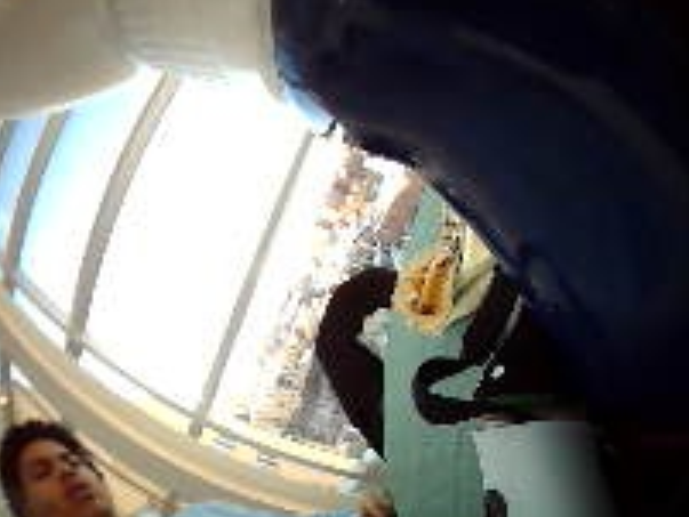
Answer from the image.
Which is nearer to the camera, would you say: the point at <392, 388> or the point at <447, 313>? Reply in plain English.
The point at <447, 313> is closer to the camera.
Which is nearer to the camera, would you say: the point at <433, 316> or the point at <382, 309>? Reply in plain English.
The point at <433, 316> is closer to the camera.
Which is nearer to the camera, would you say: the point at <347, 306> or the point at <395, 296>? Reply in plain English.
The point at <395, 296> is closer to the camera.
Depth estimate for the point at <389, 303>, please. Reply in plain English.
About 938 millimetres from the camera.
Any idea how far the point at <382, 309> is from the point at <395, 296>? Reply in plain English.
About 556 millimetres apart.
